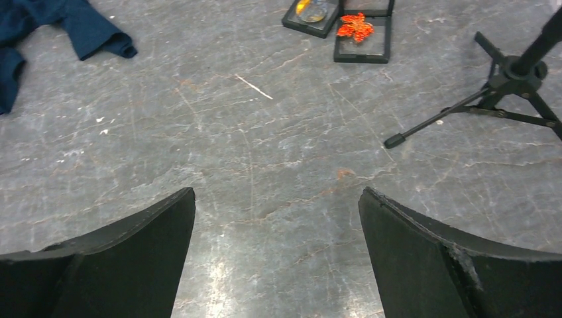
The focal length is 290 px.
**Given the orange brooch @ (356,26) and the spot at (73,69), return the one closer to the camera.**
the orange brooch @ (356,26)

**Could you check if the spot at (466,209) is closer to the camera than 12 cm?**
no

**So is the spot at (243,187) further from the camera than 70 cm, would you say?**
no

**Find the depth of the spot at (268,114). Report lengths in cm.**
36.5 cm

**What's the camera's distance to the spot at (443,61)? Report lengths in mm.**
349 mm

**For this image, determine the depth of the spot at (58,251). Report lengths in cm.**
6.9 cm

